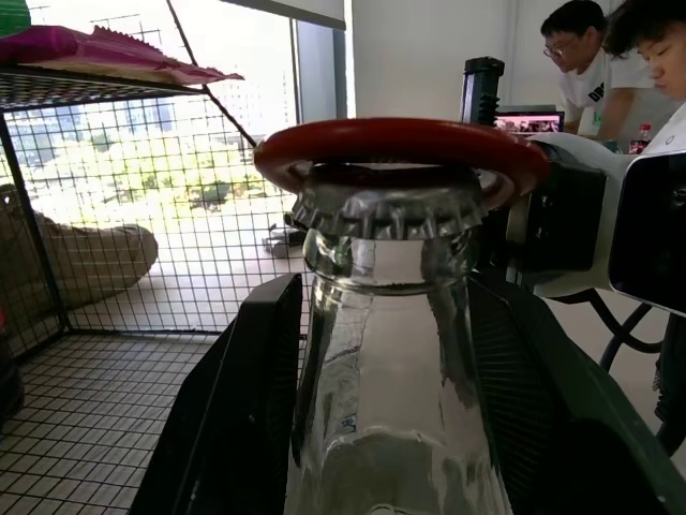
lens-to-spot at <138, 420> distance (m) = 0.28
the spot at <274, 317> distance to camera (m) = 0.08
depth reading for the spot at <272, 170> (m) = 0.07
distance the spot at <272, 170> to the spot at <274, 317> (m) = 0.03
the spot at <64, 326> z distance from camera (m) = 0.40
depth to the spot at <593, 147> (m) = 0.16
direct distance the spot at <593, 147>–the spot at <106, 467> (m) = 0.29
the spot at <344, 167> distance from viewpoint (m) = 0.07
